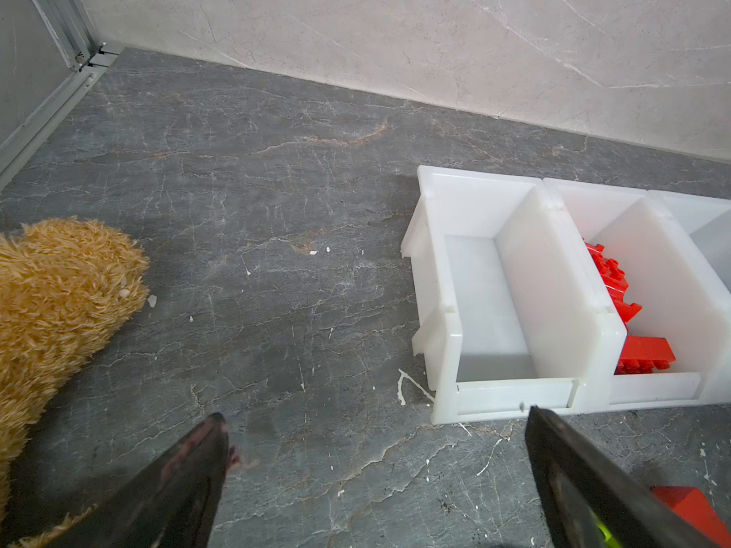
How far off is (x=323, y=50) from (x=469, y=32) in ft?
0.65

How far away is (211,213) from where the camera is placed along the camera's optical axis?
0.971 ft

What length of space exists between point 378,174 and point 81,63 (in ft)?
1.33

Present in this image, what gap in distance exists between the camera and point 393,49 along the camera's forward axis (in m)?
0.41

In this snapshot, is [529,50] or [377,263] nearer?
[377,263]

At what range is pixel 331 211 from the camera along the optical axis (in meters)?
0.32

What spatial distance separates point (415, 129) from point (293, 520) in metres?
0.41

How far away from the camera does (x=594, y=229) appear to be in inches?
12.39

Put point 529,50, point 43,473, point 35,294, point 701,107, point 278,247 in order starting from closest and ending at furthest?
1. point 35,294
2. point 43,473
3. point 278,247
4. point 529,50
5. point 701,107

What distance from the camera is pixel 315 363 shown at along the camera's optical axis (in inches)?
9.58

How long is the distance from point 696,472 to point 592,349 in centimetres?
16.2

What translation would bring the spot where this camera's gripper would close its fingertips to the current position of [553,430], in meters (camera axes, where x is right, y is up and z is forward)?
(0.042, 0.011, -0.021)

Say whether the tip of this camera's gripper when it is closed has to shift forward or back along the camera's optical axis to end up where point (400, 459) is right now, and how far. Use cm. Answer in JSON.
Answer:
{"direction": "forward", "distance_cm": 12.3}

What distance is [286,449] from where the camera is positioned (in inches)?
8.41

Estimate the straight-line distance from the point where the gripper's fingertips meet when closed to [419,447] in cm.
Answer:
15.0

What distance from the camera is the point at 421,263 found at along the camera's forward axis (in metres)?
0.27

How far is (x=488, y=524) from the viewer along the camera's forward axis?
20.8cm

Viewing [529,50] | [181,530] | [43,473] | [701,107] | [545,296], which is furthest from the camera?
[701,107]

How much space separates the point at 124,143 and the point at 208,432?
1.147ft

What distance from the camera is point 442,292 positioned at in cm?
20.0

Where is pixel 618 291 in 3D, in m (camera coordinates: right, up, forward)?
(0.237, -0.015, 0.275)

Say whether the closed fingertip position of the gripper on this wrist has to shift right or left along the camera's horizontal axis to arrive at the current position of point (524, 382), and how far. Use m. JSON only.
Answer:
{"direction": "right", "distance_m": 0.107}

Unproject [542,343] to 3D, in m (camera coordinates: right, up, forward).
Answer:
(0.152, -0.055, 0.255)

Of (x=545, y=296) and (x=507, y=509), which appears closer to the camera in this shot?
(x=507, y=509)

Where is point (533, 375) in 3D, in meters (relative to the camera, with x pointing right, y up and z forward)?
(0.146, -0.082, 0.261)

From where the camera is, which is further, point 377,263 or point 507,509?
point 377,263

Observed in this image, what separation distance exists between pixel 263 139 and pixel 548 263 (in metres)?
0.32
